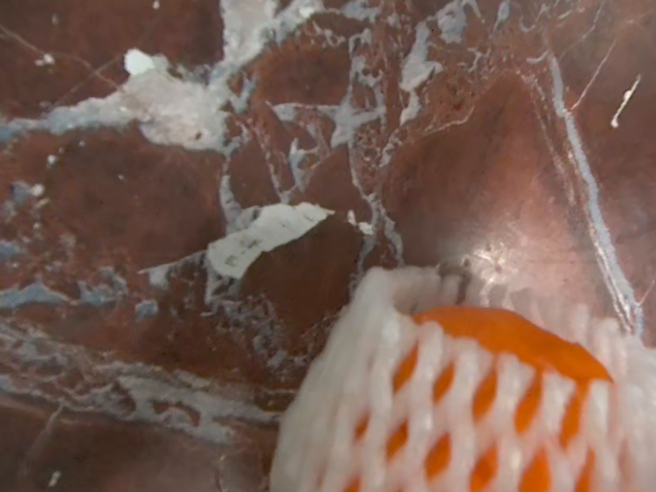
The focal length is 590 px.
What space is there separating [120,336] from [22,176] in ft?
0.114

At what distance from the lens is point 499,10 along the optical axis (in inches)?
5.74

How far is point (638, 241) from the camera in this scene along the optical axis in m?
0.157

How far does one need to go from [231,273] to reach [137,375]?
26mm

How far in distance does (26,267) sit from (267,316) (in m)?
0.046

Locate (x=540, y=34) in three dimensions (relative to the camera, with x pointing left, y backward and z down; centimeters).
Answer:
(-5.7, -14.8, -5.4)

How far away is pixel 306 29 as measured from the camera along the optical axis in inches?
5.48

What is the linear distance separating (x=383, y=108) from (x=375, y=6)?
0.023 metres

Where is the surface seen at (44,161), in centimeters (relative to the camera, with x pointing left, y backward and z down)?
(5.2, -13.4, -1.6)

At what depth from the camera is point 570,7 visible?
0.149m

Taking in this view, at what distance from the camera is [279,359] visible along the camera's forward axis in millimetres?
143

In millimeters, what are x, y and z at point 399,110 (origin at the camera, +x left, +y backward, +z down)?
(-18, -144, -31)

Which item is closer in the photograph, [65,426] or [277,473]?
[277,473]

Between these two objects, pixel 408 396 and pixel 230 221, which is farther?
pixel 230 221

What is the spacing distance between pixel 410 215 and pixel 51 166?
0.074m

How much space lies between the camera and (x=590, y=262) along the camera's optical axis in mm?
155

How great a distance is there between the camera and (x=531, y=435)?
8.8cm

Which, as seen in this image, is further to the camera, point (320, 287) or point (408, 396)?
point (320, 287)

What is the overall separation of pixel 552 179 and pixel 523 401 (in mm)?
81

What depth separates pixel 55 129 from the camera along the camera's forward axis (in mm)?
134

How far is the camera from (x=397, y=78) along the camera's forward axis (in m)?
0.143
